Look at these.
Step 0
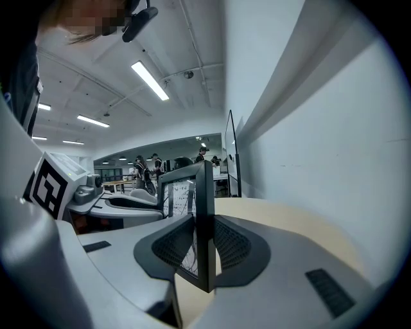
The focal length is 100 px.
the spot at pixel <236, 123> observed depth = 4.9ft
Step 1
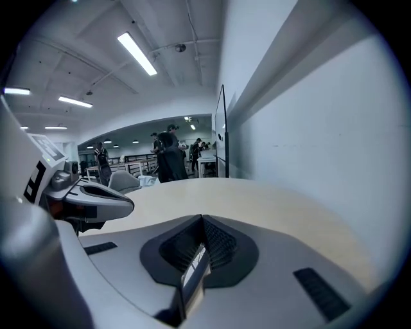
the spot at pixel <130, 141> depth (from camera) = 13.2ft
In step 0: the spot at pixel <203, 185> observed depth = 0.4ft
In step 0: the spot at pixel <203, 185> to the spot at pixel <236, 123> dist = 5.5ft
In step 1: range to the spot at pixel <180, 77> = 7.7ft
